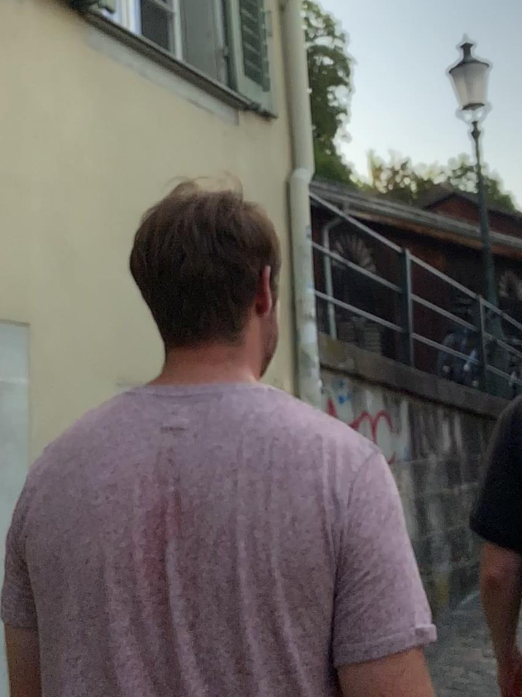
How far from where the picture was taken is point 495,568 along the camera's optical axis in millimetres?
1996

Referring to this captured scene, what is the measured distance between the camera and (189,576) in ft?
3.33

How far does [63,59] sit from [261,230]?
8.59 ft

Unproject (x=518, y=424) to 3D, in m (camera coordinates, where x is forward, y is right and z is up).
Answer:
(1.95, 0.51, -0.15)

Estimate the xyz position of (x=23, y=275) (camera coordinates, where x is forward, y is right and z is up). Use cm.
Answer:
(328, -81, 25)

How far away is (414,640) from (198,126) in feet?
12.3

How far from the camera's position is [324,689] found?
1.04 metres

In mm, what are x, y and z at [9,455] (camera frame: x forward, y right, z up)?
(3085, -792, -336)

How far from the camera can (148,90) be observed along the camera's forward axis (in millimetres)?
4106

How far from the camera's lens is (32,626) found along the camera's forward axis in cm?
109

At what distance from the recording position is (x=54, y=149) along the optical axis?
3.50 metres

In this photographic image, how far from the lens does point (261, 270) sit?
1.23 m

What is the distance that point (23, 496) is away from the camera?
1151 millimetres

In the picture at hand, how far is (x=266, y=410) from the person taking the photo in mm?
1099

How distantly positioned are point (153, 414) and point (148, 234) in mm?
222

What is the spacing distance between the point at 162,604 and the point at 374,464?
281 mm
